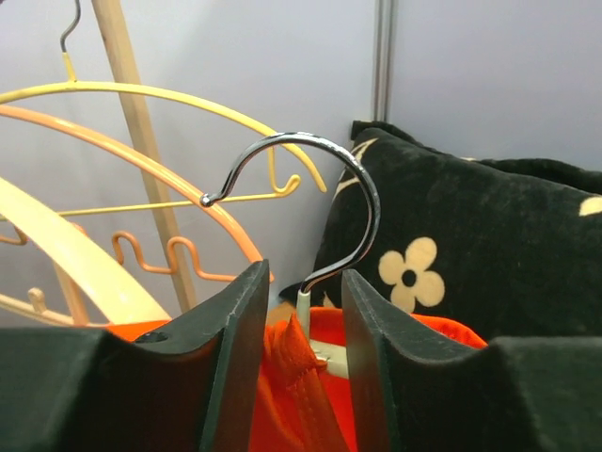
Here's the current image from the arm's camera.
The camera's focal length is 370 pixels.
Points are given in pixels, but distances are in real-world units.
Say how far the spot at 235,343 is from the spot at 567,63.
64.4 cm.
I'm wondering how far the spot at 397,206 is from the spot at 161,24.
41.8 cm.
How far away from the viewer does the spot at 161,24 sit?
48.7 cm.
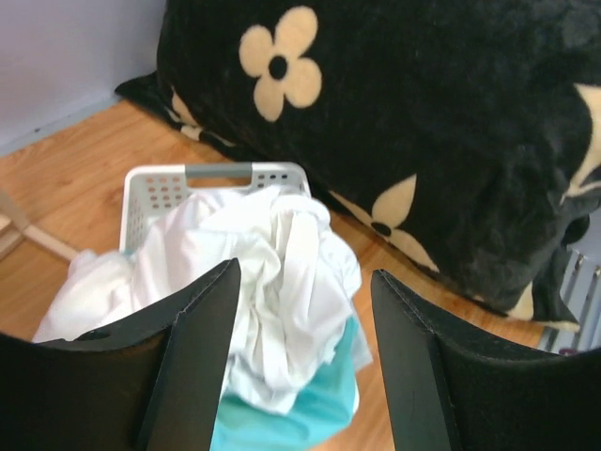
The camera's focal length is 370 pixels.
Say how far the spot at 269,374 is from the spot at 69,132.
47.7 cm.
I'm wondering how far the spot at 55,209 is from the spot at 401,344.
50.3 cm.
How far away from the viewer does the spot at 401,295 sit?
10.9 cm.
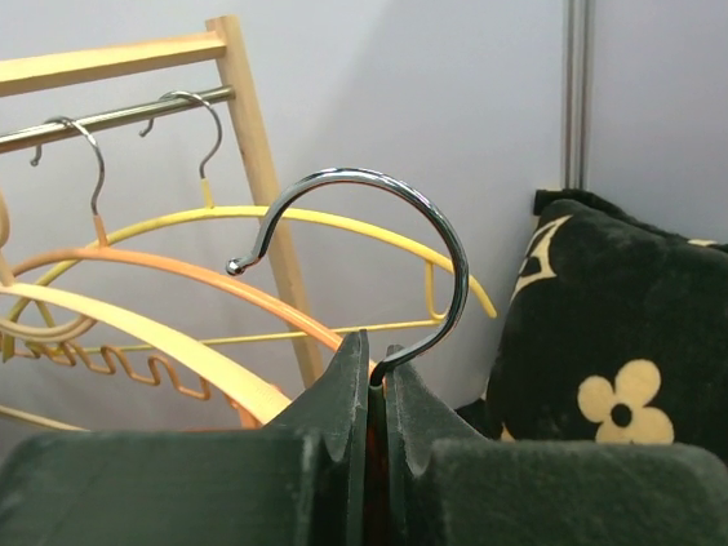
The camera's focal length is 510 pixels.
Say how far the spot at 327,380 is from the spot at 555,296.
56.5 cm.
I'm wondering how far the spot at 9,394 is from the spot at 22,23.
34.8 cm.
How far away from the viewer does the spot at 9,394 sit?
51.2 cm.
